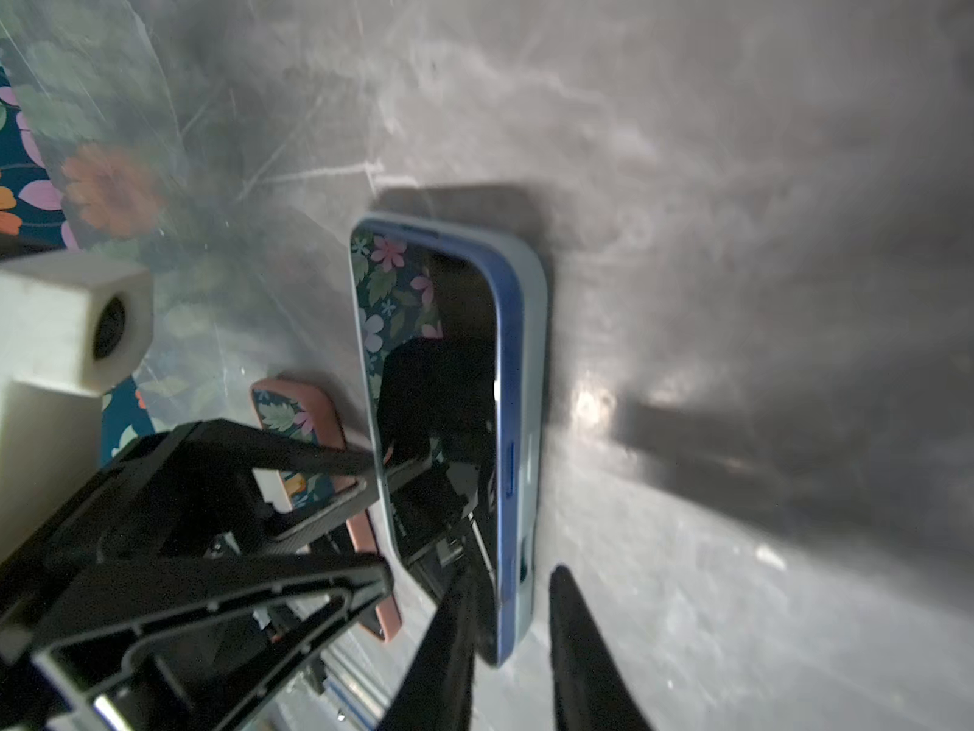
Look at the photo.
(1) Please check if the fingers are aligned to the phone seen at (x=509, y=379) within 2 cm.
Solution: No
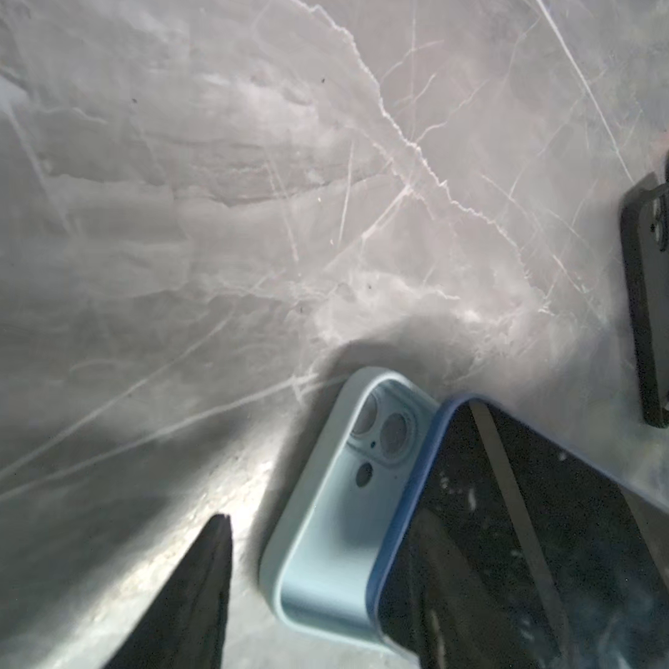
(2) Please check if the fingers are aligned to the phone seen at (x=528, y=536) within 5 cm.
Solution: No
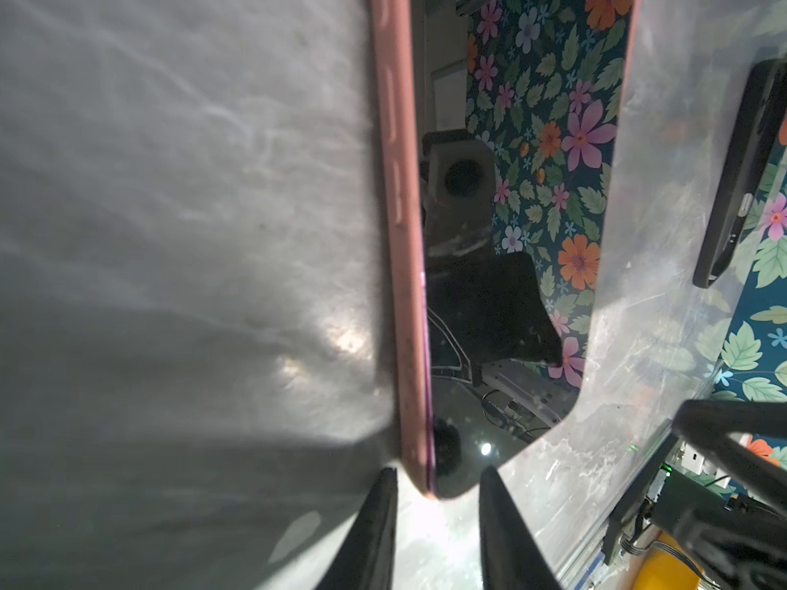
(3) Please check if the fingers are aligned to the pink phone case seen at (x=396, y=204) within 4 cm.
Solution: No
